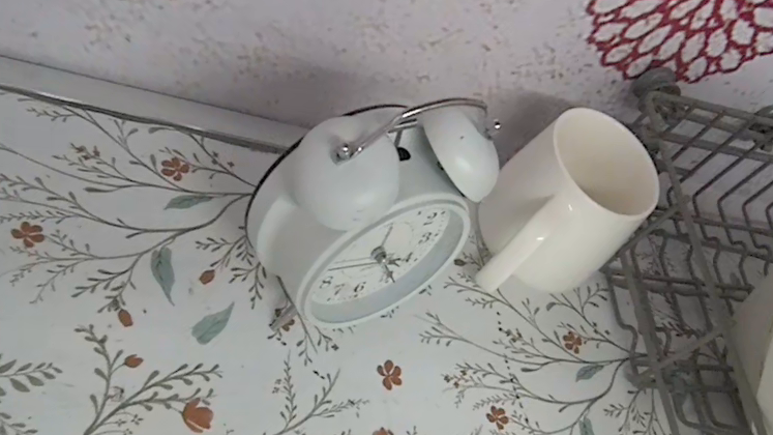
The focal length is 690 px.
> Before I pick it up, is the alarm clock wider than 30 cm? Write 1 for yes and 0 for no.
0
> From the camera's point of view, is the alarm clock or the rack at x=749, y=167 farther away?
The rack.
